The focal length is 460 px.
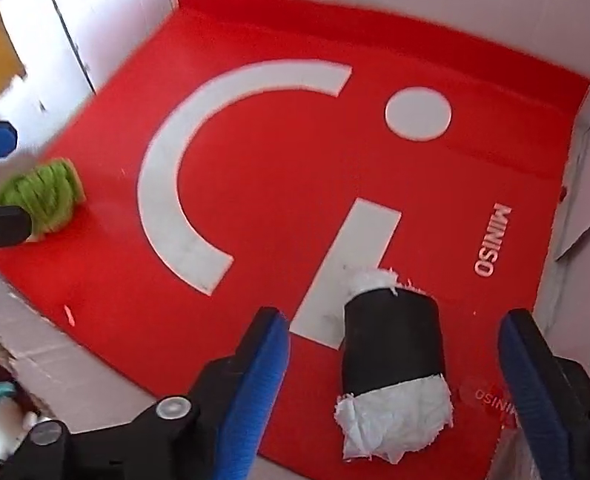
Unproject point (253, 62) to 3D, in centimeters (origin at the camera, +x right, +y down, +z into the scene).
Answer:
(-2.8, -10.4, 26.0)

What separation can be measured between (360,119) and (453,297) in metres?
0.106

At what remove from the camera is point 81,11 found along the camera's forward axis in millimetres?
233

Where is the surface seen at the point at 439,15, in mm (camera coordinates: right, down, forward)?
(74, -120, 215)

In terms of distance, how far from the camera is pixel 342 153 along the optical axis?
22.2 centimetres

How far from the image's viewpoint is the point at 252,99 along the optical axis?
247 mm

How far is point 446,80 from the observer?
23.2 cm

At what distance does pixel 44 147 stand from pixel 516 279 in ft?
0.904

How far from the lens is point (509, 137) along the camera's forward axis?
8.28 inches

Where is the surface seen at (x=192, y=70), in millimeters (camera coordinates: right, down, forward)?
(-67, -102, 265)

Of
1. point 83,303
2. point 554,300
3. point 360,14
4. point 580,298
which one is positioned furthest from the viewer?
point 360,14

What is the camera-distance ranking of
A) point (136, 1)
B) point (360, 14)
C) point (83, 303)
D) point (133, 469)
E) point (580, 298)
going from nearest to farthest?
point (133, 469) → point (580, 298) → point (83, 303) → point (360, 14) → point (136, 1)

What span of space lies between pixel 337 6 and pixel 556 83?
0.133m

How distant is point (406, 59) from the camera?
0.797 ft

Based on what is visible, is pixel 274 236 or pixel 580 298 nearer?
pixel 580 298

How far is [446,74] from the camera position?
23.4 centimetres

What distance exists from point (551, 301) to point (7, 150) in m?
0.285

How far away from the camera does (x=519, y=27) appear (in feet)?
0.631

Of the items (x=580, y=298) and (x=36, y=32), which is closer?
(x=580, y=298)

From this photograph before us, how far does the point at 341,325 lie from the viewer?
7.17 inches

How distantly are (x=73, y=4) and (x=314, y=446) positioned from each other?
0.866ft

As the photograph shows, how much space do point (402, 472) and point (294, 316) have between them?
0.248 ft
